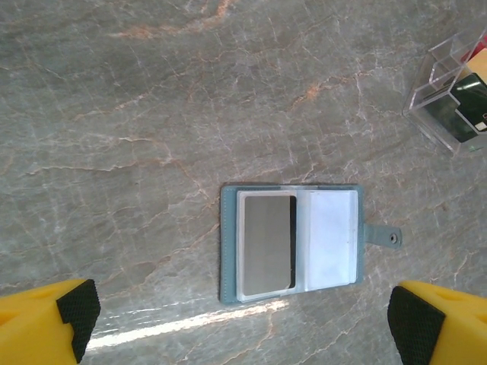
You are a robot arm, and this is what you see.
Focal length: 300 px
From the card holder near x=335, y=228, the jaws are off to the left as seen in the photo.
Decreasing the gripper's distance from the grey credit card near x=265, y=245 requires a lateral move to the right.
